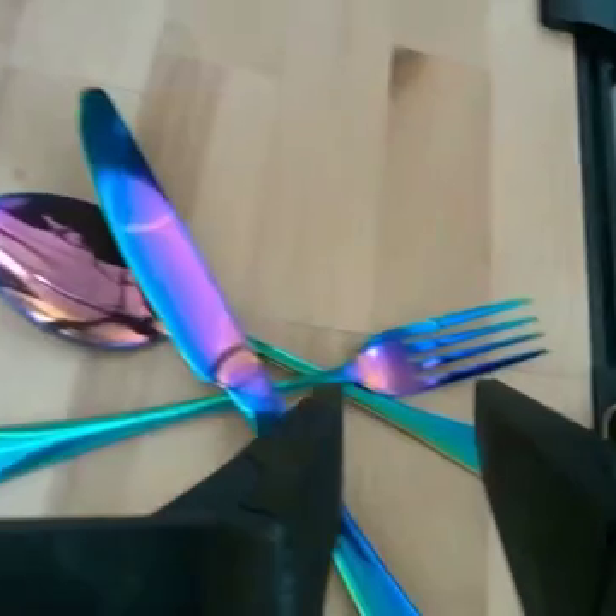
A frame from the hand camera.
For a straight-on approach to the purple-bowled spoon, shift the end effector 100 millimeters to the left and 4 millimeters up.
Straight-line range from the fingertips to the fork: 102 millimeters.
The arm brings its fingertips to the knife by translating the gripper 70 millimeters to the left, 12 millimeters up and 75 millimeters forward.
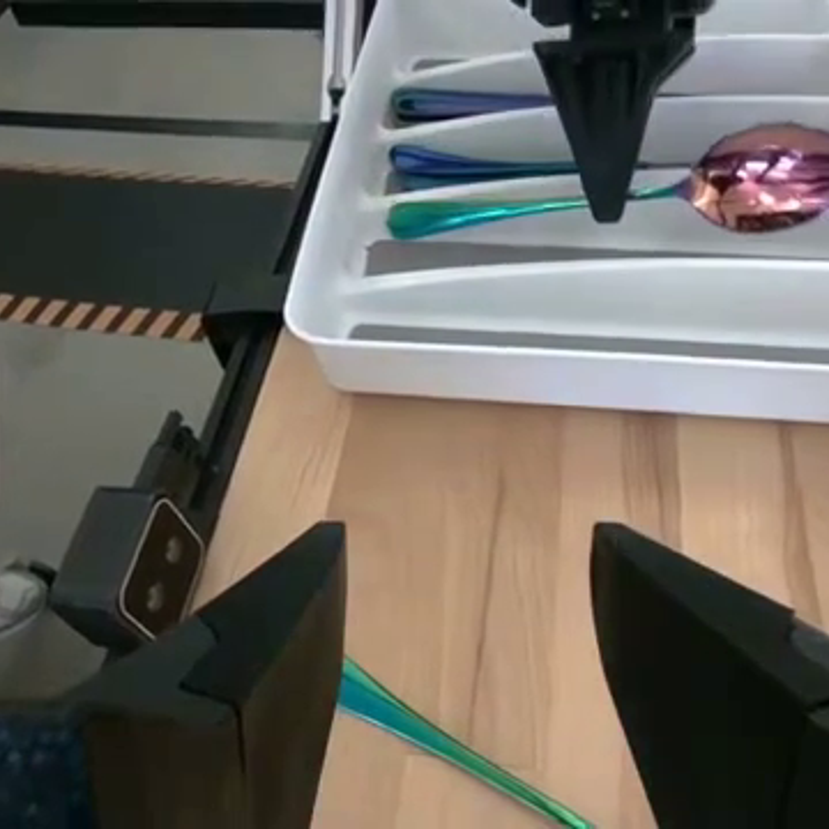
For a straight-on approach to the spoon at (784, 178), shift the end effector 159 millimeters to the right and 40 millimeters up.
Straight-line range from the fingertips to the teal handle at (443, 738): 166 millimeters.
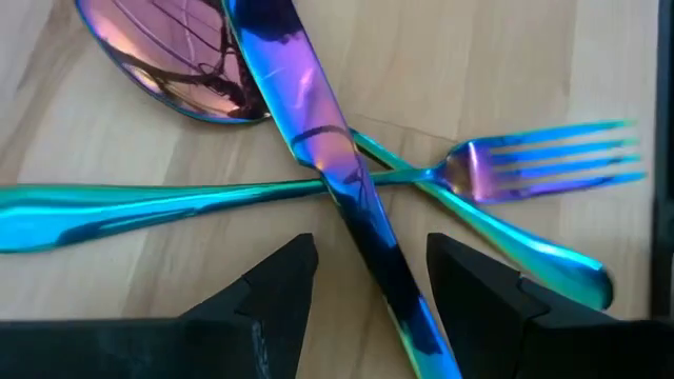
For a straight-on approach to the knife at (348, 180), shift the end effector 8 millimeters to the left and 25 millimeters up.
Straight-line range from the fingertips to the fork at (478, 174): 44 millimeters.
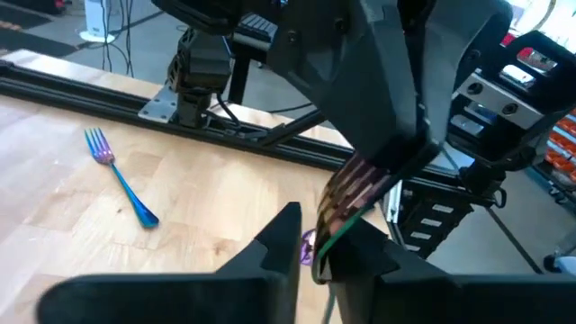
Straight-line range from the fingertips to the fork: 377 millimeters.
